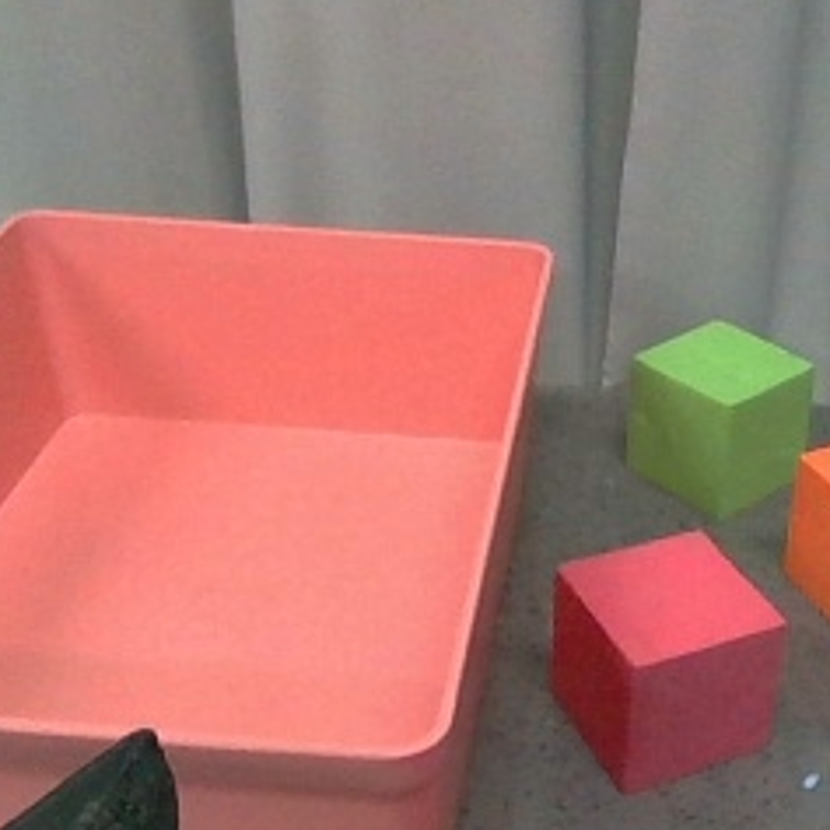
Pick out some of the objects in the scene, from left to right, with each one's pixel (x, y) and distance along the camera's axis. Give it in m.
- pink cube: [667, 660]; 0.461 m
- green cube: [719, 411]; 0.617 m

